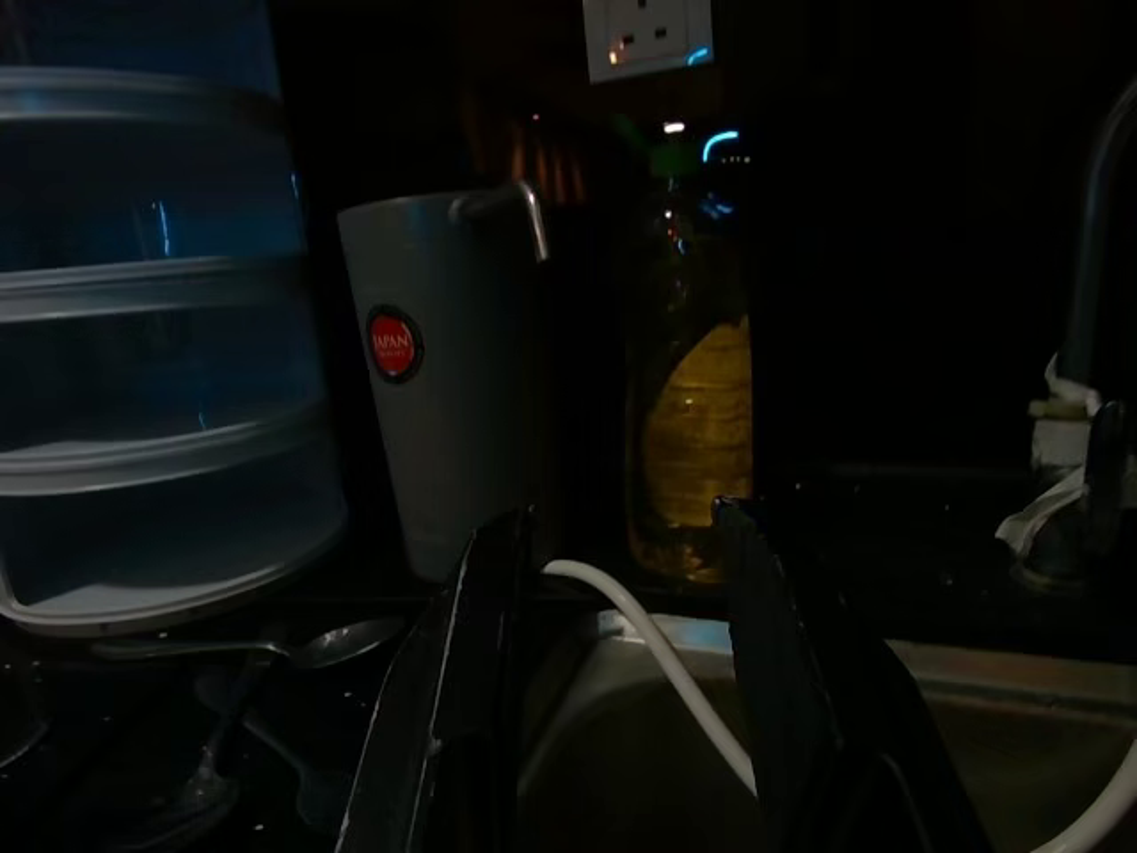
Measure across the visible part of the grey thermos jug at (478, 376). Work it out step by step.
Actual span ≈ 10.6 cm
Edge pixels: (373, 398), (542, 364)
Apparent span = √((542 - 373)² + (398 - 364)²) = 172 px
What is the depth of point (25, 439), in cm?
43.9
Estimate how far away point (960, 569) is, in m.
0.412
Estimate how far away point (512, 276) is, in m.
0.411
